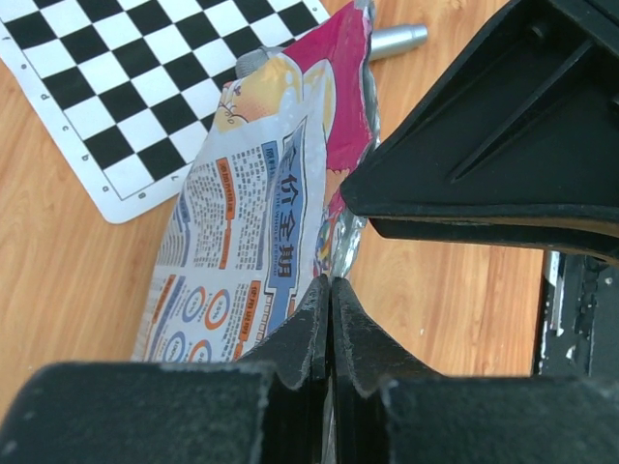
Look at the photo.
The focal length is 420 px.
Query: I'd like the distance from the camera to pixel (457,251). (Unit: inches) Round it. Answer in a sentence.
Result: It's roughly 19 in from the lens.
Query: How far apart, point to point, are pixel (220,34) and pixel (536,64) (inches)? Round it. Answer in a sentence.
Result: I'd say 17 in.
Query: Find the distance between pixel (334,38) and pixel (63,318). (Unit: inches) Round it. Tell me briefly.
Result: Straight line: 14 in.
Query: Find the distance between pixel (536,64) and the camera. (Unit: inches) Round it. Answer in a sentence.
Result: It's roughly 4 in from the lens.
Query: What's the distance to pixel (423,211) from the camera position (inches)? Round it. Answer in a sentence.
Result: It's about 5 in away.
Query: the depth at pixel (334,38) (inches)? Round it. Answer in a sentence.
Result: The depth is 7 in.
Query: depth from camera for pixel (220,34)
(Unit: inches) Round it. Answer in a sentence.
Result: That's 19 in.
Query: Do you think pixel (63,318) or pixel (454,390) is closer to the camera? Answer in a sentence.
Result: I'd say pixel (454,390).
